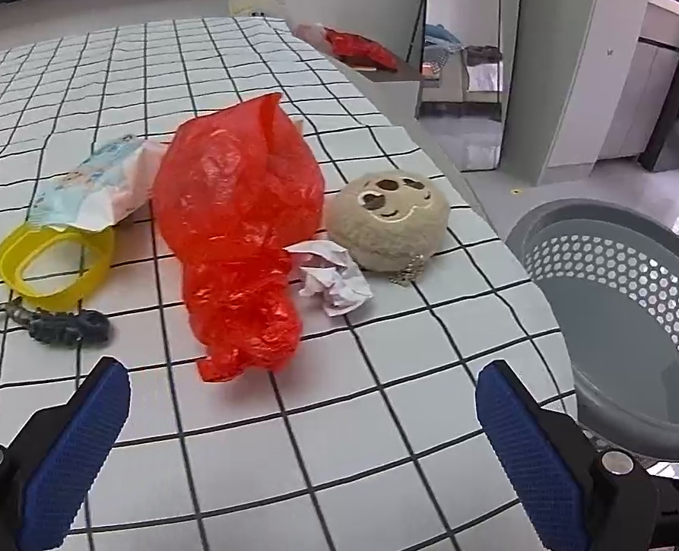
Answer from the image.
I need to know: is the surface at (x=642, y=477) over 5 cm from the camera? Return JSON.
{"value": true}
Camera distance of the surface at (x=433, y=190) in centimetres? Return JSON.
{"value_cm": 27.5}
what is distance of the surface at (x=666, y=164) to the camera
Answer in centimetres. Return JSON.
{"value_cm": 203.9}
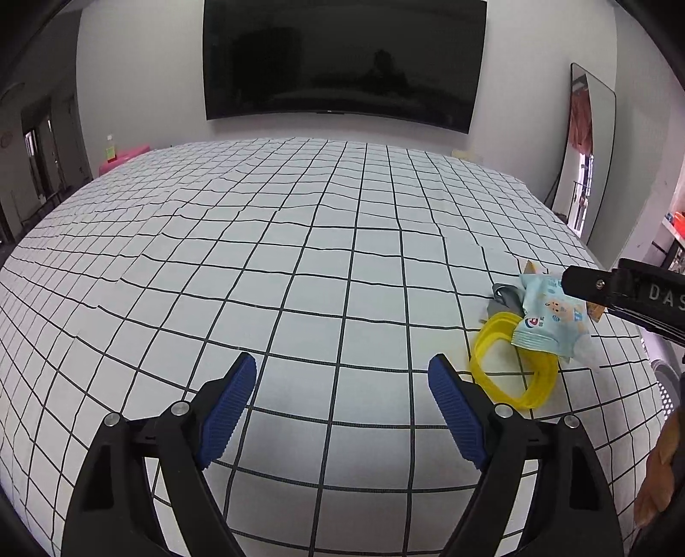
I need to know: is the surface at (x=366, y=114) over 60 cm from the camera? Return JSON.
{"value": true}
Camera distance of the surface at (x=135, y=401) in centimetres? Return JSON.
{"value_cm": 12.2}
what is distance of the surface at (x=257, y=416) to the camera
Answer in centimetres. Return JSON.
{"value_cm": 13.2}
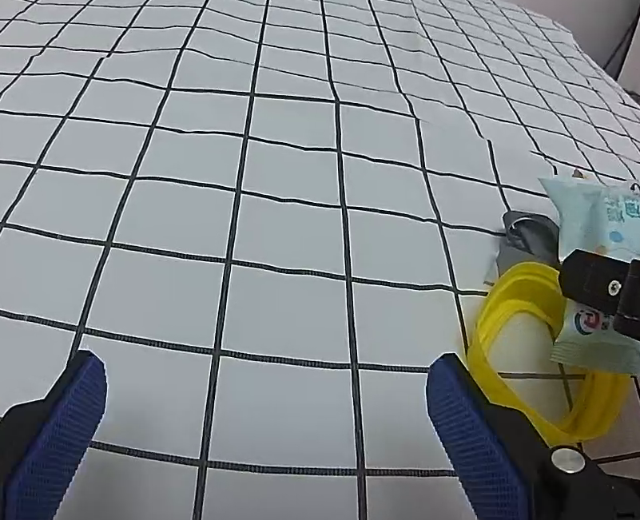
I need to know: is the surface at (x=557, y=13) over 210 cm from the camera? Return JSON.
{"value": false}
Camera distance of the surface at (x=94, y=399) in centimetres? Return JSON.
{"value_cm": 10.1}
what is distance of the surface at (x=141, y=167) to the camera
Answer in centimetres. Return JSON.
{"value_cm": 20.4}
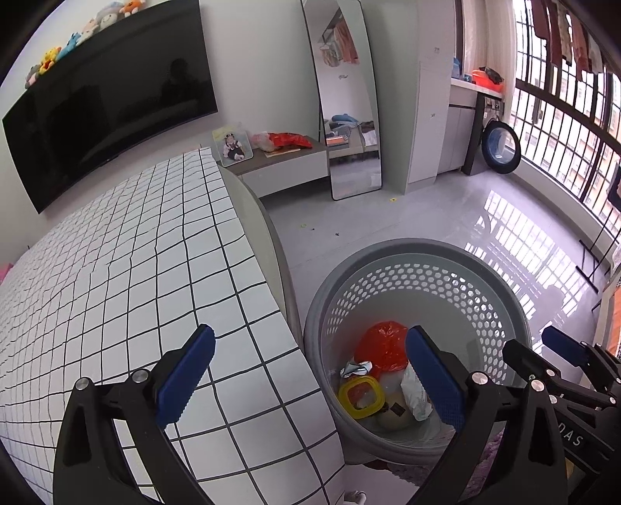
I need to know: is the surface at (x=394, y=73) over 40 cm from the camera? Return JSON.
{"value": true}
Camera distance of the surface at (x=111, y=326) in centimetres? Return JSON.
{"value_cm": 20.0}
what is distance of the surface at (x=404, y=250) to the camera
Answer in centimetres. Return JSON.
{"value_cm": 29.4}
